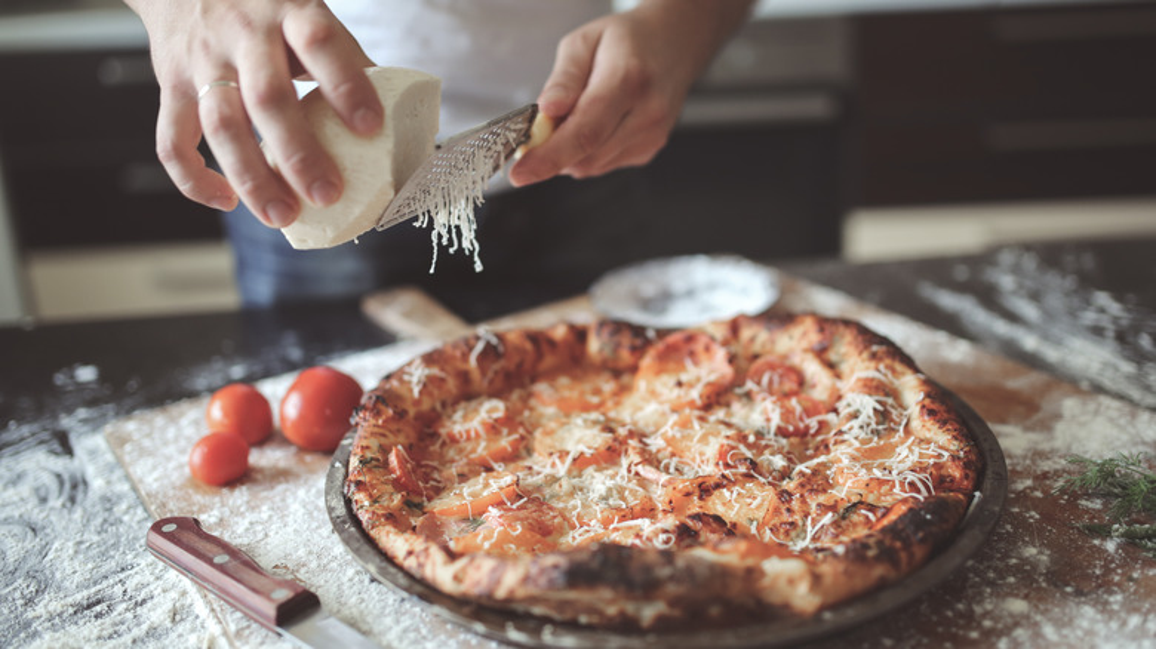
which is nearer, the cherry tomato at pixel <319, 408> or the block of cheese at pixel <369, 156>
The block of cheese
Before I pick it up, is the cherry tomato at pixel <319, 408> wider than 0.1 m? Yes or no?
No
Give me a length estimate for the white bowl at pixel <685, 291>.
0.121 m
Let me check the distance from the metal grater at pixel <460, 168> to the white bowl at pixel <685, 291>.
0.315 m
what depth is the metal grater at pixel <460, 168> at
0.648 m
From the camera's point of view, which is nearer: the white bowl at pixel <685, 291> or the pizza at pixel <661, 470>?
The pizza
